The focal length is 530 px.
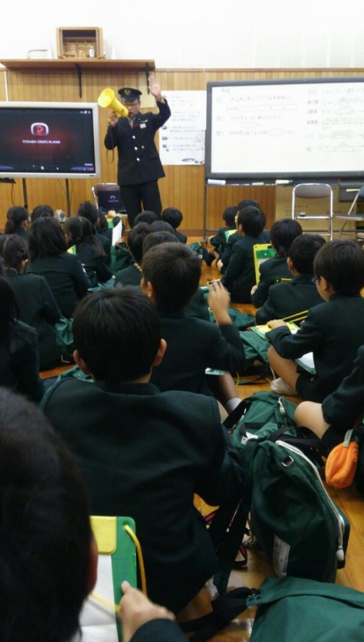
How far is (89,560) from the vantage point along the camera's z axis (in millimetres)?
403

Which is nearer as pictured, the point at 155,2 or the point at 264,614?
the point at 264,614

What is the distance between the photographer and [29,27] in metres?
6.52

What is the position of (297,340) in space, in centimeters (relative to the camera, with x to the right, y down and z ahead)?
(44, 8, 206)

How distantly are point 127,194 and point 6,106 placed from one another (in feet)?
5.13

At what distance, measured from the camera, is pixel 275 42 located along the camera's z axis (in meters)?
6.58

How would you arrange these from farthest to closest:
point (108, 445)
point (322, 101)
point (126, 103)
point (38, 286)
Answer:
point (322, 101)
point (126, 103)
point (38, 286)
point (108, 445)

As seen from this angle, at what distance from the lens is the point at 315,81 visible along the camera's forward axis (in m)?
6.04

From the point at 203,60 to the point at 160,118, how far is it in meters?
2.56

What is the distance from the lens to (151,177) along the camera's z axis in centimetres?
482

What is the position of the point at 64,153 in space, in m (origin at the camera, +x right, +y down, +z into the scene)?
(-1.18, -1.70, 5.38)

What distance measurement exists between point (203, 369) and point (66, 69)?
6.07 m

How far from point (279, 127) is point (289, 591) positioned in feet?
19.3

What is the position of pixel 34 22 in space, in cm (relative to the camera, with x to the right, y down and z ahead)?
(-181, -366, 650)

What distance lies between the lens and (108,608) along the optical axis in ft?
2.39

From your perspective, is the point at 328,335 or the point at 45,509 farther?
the point at 328,335

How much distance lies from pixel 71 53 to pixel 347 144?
343 centimetres

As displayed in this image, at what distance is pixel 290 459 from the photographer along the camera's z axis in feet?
4.22

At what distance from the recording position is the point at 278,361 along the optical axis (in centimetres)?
240

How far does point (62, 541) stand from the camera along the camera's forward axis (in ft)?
1.20

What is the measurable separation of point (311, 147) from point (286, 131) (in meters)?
0.35

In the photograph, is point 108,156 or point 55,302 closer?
point 55,302

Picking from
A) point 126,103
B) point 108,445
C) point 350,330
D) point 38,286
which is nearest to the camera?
point 108,445
